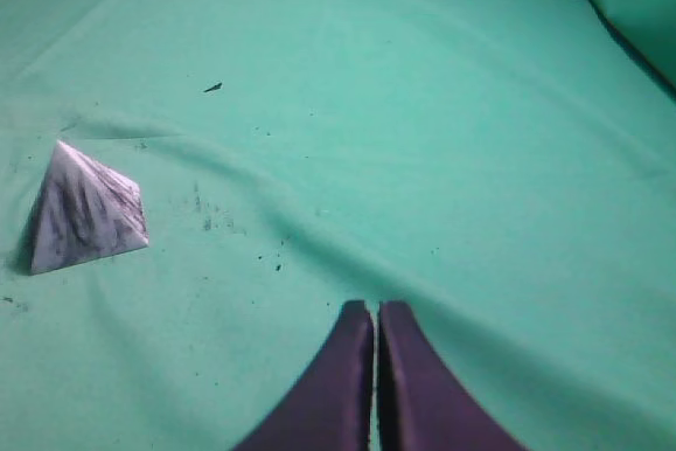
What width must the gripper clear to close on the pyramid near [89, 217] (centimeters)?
Maybe 5.8 centimeters.

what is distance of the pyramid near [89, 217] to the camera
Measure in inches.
The camera is 12.0 inches from the pyramid near [89, 217].

